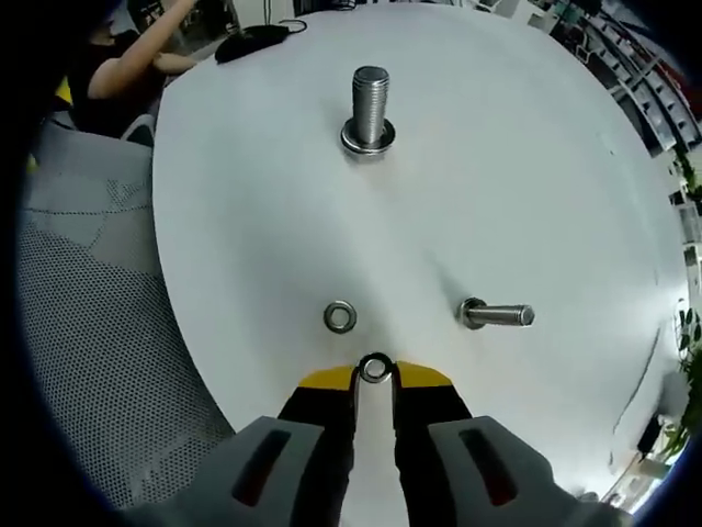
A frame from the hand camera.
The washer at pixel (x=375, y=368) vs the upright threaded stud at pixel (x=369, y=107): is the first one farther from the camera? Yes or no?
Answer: Yes.
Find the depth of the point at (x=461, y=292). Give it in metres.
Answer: It's about 0.140 metres away.
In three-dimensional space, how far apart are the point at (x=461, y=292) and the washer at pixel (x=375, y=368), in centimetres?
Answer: Just about 7.2 centimetres.
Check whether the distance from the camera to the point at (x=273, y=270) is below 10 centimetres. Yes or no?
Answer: No.
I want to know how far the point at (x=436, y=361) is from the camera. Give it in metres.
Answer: Close to 0.132 metres.
